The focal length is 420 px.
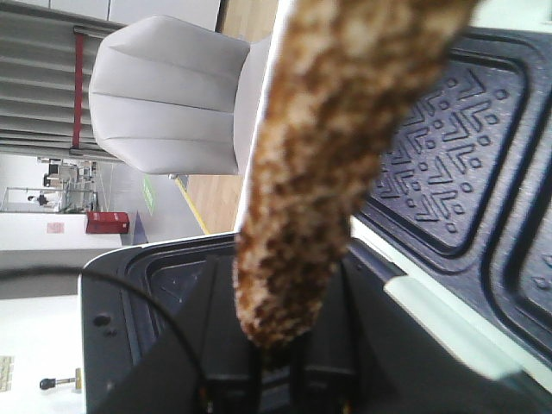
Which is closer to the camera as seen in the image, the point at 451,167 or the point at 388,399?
the point at 388,399

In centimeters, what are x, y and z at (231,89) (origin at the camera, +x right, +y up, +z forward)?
(-15.6, 34.0, 146.4)

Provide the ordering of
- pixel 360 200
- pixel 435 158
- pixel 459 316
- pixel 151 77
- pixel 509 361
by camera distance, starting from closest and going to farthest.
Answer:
pixel 360 200
pixel 509 361
pixel 459 316
pixel 435 158
pixel 151 77

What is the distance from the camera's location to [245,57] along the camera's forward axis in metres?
1.405

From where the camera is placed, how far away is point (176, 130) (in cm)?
140.6

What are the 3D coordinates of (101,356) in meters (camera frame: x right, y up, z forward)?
(-0.077, -0.075, 0.188)

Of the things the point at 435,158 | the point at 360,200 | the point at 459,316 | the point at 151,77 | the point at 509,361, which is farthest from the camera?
the point at 151,77

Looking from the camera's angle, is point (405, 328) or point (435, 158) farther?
point (435, 158)

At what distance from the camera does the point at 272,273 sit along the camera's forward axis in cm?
6.9

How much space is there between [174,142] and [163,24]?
1.174ft

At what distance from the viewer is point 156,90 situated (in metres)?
1.388

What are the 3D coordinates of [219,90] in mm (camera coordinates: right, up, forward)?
(-196, 334, 1450)

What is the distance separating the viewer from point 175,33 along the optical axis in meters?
1.276

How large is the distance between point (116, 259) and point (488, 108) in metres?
0.231

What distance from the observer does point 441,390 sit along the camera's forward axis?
6.5 centimetres

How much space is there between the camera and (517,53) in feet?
0.685

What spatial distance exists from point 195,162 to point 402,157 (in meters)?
1.147

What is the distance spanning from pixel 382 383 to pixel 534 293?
0.164 meters

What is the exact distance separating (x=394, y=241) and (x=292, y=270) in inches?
8.72

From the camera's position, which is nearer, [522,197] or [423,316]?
[522,197]

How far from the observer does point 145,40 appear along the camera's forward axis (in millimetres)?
1284

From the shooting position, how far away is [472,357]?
0.202 metres

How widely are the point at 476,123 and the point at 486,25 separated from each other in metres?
0.052
